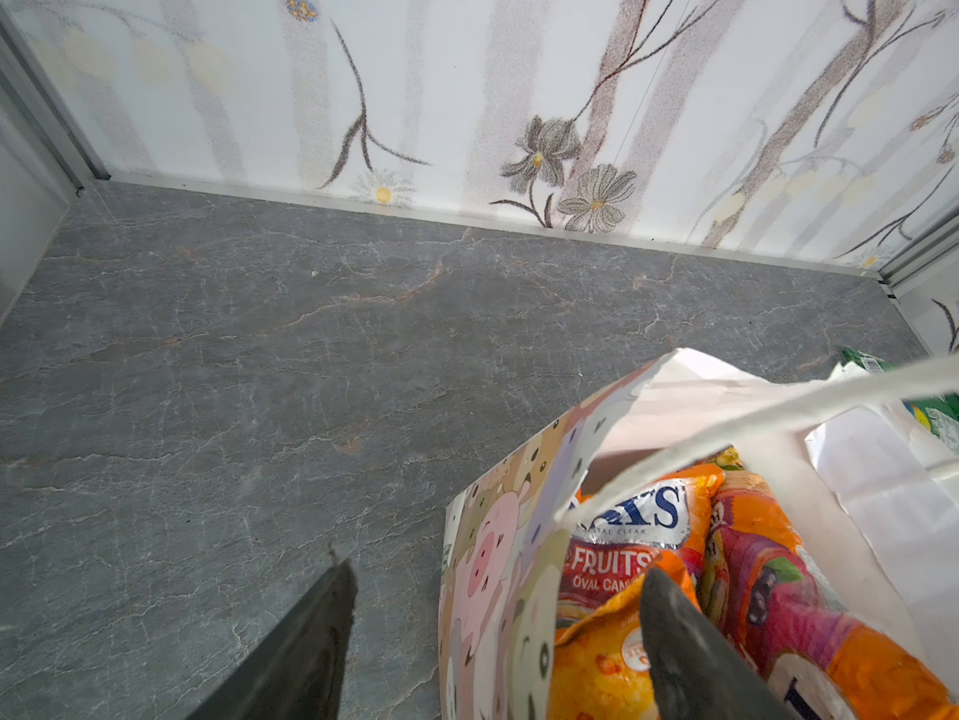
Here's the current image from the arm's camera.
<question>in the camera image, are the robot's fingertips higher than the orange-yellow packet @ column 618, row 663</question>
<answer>Yes.</answer>
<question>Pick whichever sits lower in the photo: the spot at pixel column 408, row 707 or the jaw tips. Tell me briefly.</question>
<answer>The spot at pixel column 408, row 707 is lower in the photo.</answer>
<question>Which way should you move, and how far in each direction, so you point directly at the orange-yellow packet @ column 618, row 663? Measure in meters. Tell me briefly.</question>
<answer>That's 0.041 meters to the right and 0.057 meters down.</answer>
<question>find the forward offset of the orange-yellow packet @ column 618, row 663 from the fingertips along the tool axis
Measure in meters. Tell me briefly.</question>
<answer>About 0.014 meters along the axis.</answer>
